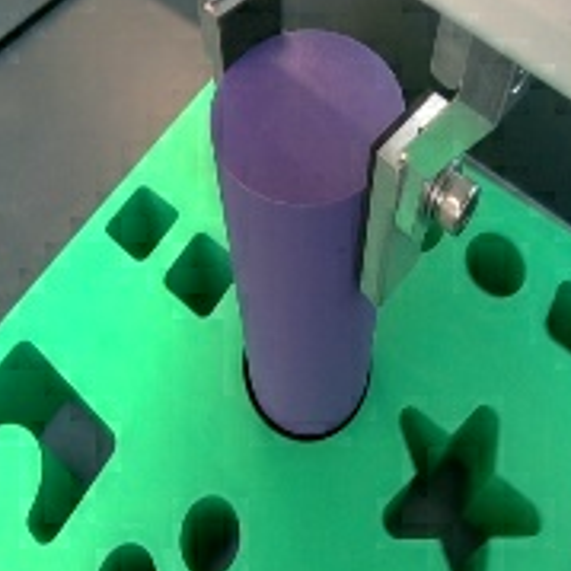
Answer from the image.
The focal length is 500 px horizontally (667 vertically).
Prompt: Is the spot at x=454, y=336 at less than 40 cm from the camera? Answer yes or no.
Response: yes

Prompt: Is the spot at x=524, y=221 at less than 32 cm from the camera? Answer yes or no.
Response: yes

Prompt: Is the spot at x=119, y=416 at less than 10 cm from the camera? Answer yes or no.
Response: no

